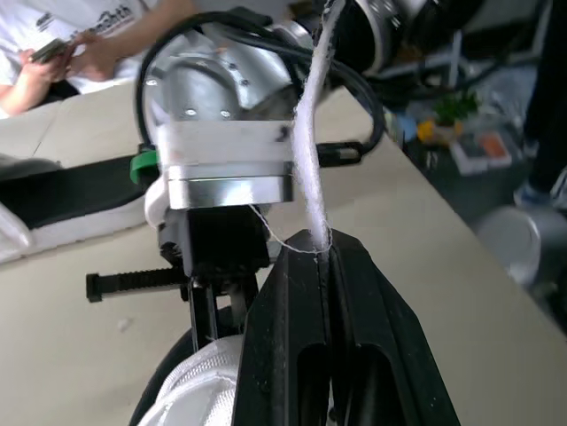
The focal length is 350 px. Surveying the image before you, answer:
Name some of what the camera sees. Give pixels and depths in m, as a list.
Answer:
- thin white strap [311, 159]: 0.079 m

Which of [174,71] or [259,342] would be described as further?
[174,71]

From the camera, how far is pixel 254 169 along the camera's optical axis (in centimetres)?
11.8

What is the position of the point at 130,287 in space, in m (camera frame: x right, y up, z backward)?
(-0.073, -0.035, -0.166)

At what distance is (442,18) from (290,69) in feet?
0.362

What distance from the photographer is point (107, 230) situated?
0.962 feet

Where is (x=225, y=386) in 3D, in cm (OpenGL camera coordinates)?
(-1.9, -5.6, -11.2)

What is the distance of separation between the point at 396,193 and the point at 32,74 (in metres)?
0.886

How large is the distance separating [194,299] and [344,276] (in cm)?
10.4

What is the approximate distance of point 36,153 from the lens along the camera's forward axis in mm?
439

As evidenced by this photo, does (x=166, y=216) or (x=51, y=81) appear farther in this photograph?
(x=51, y=81)

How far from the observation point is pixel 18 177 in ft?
1.069

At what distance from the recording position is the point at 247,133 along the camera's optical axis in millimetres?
115

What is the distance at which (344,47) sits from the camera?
0.219m

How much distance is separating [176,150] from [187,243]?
48mm

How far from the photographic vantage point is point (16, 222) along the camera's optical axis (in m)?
0.279

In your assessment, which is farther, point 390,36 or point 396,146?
point 396,146

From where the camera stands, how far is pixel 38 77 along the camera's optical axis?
783mm
